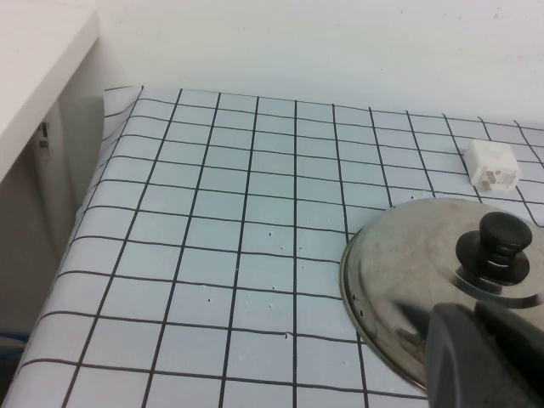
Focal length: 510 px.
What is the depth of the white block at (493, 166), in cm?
51.0
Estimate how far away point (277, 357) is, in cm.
35.3
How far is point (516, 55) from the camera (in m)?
0.62
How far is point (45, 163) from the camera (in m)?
0.66
